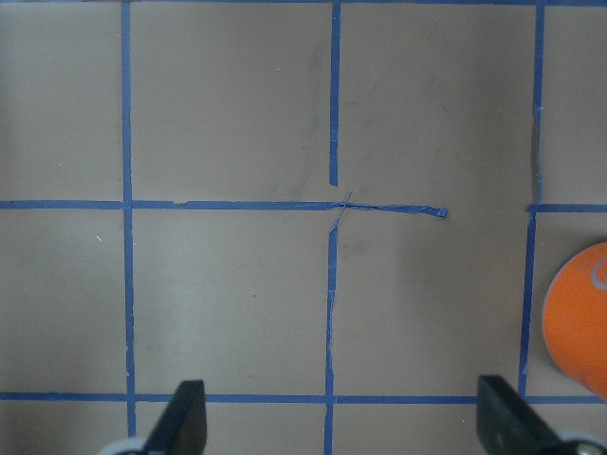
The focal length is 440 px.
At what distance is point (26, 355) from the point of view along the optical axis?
534 mm

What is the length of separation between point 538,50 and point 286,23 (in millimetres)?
291

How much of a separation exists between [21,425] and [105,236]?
262 millimetres

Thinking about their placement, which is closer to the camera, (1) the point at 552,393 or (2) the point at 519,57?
(2) the point at 519,57

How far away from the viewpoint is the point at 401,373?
1.766 feet

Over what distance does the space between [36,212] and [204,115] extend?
9.08 inches

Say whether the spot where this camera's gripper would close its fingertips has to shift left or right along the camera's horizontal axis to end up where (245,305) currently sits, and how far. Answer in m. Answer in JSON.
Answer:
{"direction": "left", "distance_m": 0.084}

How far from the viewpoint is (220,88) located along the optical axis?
508mm

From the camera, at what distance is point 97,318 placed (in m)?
0.53

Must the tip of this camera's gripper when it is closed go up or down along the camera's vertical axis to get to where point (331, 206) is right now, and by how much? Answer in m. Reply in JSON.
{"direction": "up", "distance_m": 0.085}

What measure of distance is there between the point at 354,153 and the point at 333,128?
37mm

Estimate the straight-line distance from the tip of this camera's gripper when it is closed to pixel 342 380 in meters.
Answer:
0.40

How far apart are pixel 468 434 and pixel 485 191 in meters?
0.30

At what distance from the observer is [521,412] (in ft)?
0.39

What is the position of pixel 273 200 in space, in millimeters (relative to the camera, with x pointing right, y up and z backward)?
(-37, 34, -519)

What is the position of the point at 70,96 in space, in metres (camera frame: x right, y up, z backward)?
(-0.271, 0.154, -0.508)

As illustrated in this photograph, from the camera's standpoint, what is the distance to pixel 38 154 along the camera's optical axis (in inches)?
20.22

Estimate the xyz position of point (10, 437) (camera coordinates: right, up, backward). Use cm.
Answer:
(-36.5, -25.9, -54.3)

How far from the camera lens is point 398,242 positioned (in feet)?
1.72

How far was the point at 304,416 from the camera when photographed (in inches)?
21.33

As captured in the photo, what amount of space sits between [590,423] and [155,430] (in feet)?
2.02

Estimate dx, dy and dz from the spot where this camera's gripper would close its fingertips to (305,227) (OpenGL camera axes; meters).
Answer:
(-0.011, 0.060, -0.362)

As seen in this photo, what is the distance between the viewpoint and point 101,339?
1.748ft
